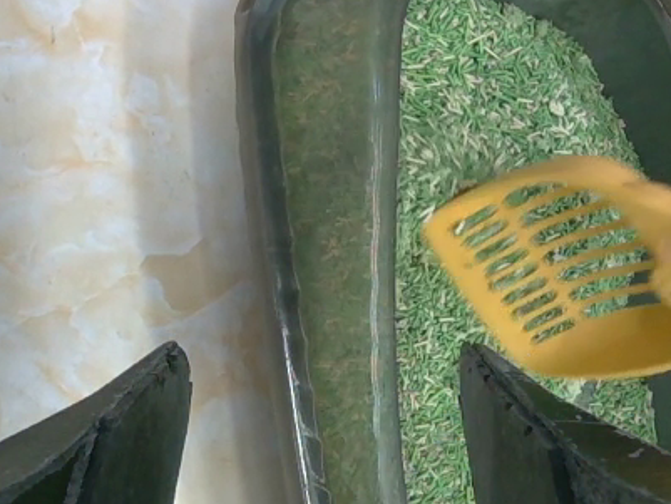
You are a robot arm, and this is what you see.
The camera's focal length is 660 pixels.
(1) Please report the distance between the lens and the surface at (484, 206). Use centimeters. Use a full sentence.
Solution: Along the camera's viewing axis, the surface at (484, 206) is 29.9 centimeters out.
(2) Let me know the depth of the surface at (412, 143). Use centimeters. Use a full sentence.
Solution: The surface at (412, 143) is at a depth of 31.1 centimeters.
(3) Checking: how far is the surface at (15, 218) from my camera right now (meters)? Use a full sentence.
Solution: In camera coordinates, the surface at (15, 218) has a depth of 0.248 meters.
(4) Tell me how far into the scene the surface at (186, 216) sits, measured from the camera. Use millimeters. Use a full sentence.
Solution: The distance from the camera to the surface at (186, 216) is 280 millimeters.
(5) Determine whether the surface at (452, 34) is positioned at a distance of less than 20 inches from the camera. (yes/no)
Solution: yes
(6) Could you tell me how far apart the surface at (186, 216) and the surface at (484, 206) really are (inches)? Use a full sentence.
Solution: As the crow flies, the surface at (186, 216) to the surface at (484, 206) is 5.2 inches.
